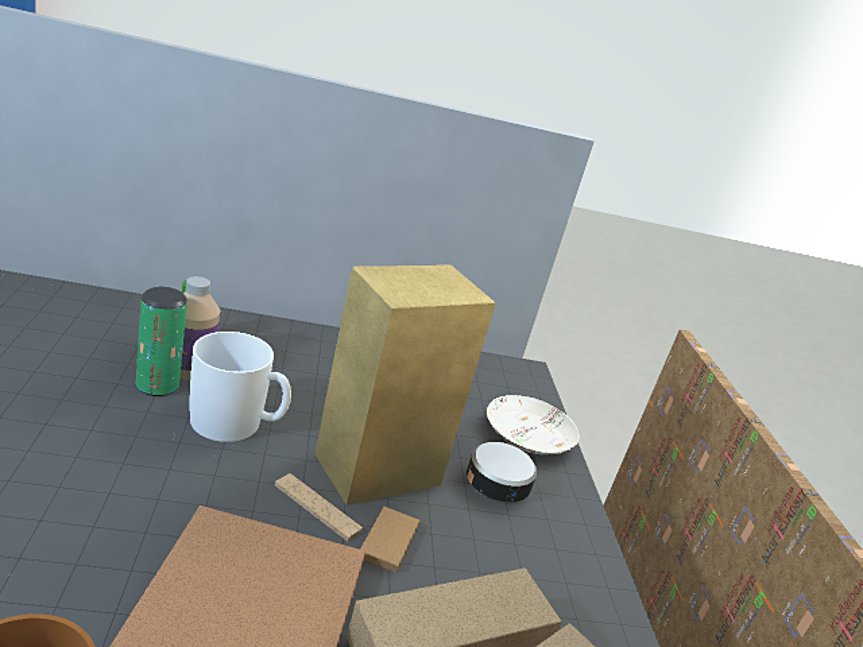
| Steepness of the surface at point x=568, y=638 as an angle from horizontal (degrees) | 0 |
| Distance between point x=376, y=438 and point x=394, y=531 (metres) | 0.103 |
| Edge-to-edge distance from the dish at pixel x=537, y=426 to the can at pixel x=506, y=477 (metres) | 0.026 |
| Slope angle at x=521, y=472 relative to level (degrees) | 1 |
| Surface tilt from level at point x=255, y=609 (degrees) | 0 |
